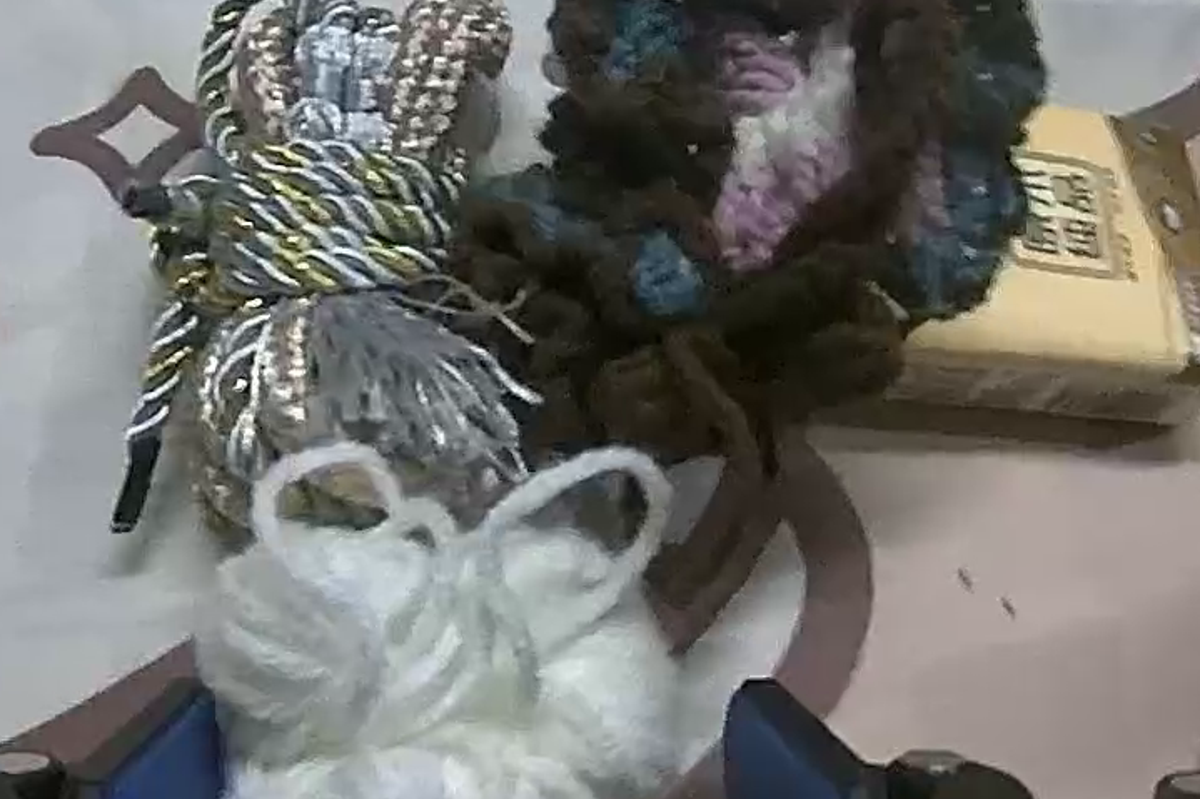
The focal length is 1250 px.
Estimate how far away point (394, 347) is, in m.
0.16
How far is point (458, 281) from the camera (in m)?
0.17
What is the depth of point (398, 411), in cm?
15.2
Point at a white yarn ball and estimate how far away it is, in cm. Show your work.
Location: (449, 716)
Endpoints: (228, 735), (676, 713)
Apparent span = √((676 - 228)² + (735 - 713)²) = 449 px
Real span ≈ 5.1 cm
Depth = focal length × real span / apparent span = 1250 × 5.1 / 449 = 14.2 cm
